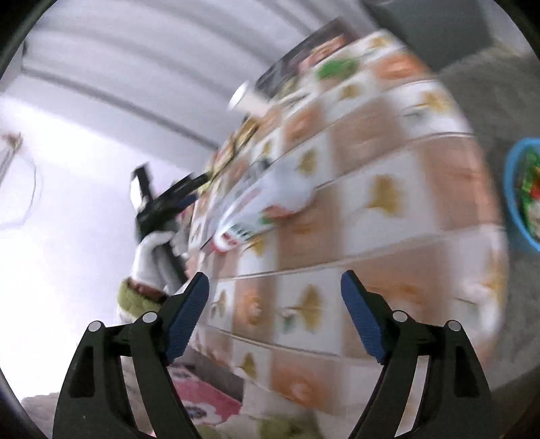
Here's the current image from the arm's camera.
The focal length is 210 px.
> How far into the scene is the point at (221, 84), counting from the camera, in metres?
Approximately 0.961 m.
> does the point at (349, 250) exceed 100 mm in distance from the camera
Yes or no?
Yes
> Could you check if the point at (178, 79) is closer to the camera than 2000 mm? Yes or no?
Yes
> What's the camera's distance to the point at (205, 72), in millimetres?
881 mm, roughly.
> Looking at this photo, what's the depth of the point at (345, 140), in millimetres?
That's 257 mm.
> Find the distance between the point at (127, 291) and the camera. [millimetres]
252 mm from the camera.
